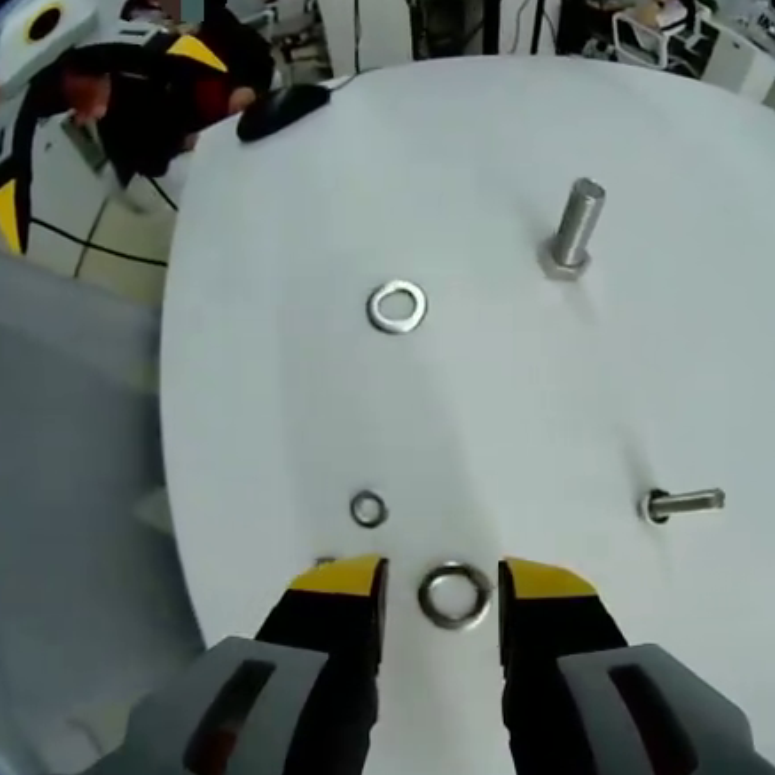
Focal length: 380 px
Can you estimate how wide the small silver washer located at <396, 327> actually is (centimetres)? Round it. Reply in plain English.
The physical width of the small silver washer located at <396, 327> comes out to 3 cm.
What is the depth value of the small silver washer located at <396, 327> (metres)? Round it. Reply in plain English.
In this image, the depth of the small silver washer located at <396, 327> is roughly 0.21 m.
